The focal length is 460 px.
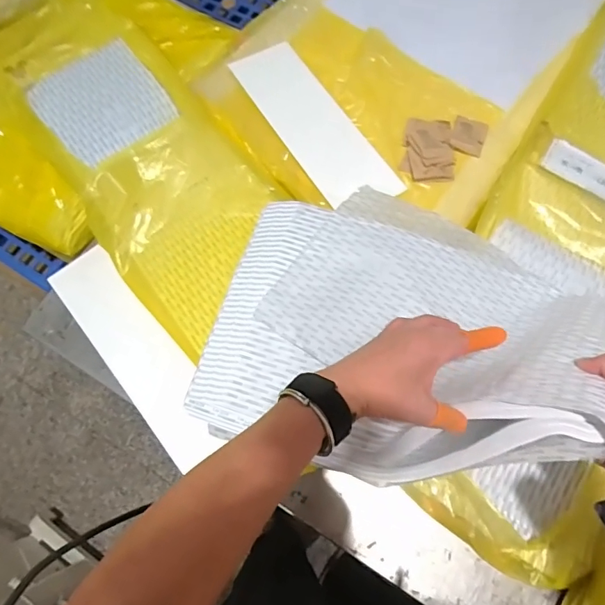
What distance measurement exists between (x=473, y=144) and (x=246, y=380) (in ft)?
1.603

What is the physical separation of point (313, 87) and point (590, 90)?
0.425 metres

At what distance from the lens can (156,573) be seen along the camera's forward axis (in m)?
0.250

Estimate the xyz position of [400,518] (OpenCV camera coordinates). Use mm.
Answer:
(119, 262, 559)

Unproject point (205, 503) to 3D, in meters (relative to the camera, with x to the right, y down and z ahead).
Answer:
(-0.059, 0.122, 0.281)

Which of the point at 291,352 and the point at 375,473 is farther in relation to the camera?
the point at 291,352

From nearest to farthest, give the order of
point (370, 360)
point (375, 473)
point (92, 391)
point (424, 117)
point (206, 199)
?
point (370, 360)
point (375, 473)
point (206, 199)
point (424, 117)
point (92, 391)

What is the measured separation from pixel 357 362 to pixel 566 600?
1.341ft

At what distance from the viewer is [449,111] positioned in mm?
717

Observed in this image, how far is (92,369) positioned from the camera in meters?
0.650

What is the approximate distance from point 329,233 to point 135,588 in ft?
1.457

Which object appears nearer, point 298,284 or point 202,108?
point 298,284

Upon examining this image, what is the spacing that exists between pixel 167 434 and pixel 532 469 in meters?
0.473

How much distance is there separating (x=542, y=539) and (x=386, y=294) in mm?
322

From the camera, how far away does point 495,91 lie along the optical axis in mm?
892

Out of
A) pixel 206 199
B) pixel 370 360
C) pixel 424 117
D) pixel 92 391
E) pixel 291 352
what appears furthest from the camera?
pixel 92 391

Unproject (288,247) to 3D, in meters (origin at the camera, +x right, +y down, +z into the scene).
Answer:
(-0.018, -0.069, 0.586)

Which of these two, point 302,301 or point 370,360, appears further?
point 302,301

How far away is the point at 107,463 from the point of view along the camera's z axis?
1.348 metres

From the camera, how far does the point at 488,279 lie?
0.588 meters

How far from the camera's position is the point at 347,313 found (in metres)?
0.536

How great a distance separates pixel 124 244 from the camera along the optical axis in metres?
0.625

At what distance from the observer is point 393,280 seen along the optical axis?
22.06 inches
